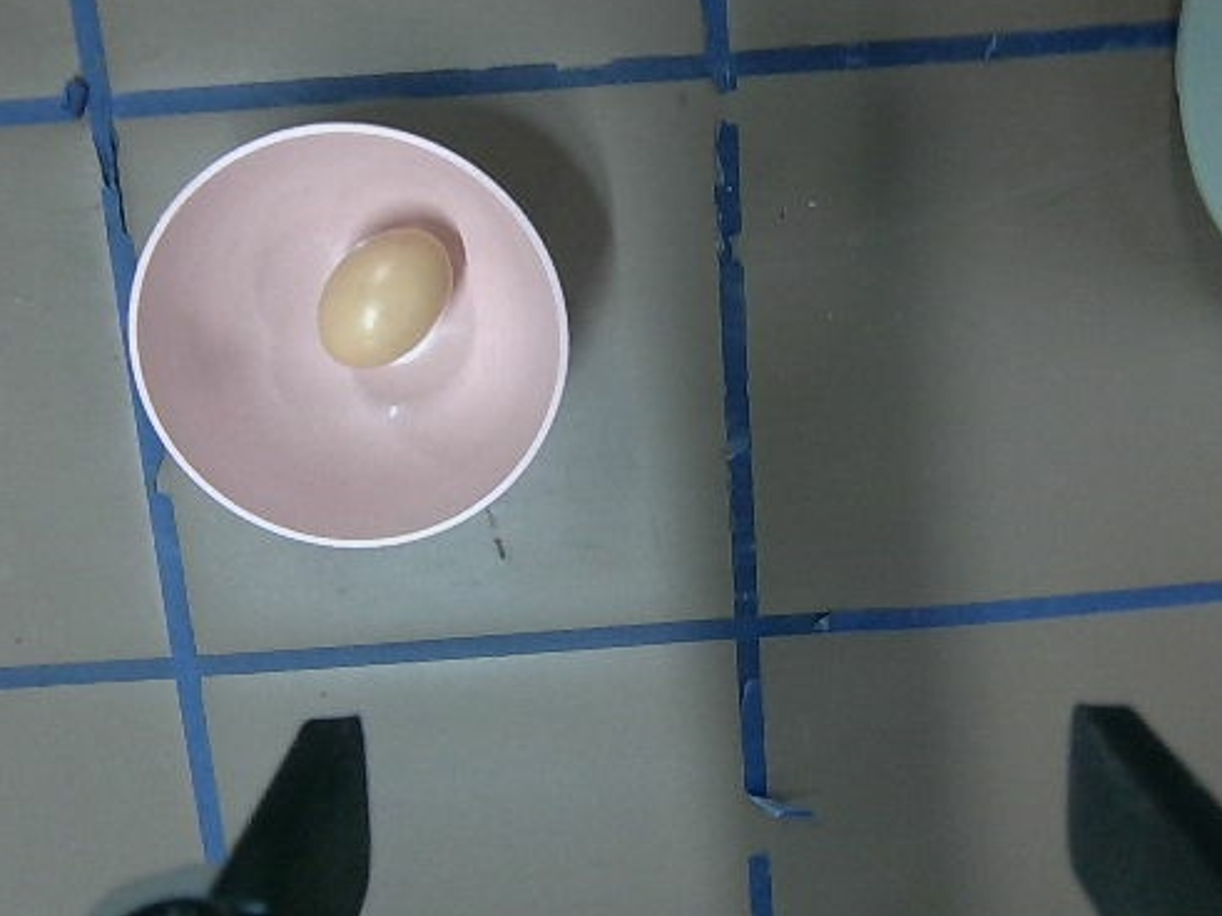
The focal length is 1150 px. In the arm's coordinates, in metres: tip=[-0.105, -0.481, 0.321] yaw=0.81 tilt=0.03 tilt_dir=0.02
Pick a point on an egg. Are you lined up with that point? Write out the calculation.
Egg: pixel (382, 299)
Where the gripper would land: (640, 370)
Error right in the image ~ -0.095 m
Error up in the image ~ 0.035 m
Image right, in the arm's axes = (cos(yaw), sin(yaw)) = (cos(0.81), sin(0.81)) = (0.689, 0.724)
Image up, in the arm's axes = (-sin(yaw), cos(yaw)) = (-0.724, 0.689)
Move = error right * image right + error up * image up = -0.095 * (0.689, 0.724) + 0.035 * (-0.724, 0.689) = (-0.091, -0.045) m
Target = tip + move = (-0.105, -0.481) + (-0.091, -0.045) = (-0.196, -0.526) m
Distance to move = sqrt((-0.091)**2 + (-0.045)**2) = 0.102 m
Lined up (within 0.02 m)? 0.102 >= 0.02, so no
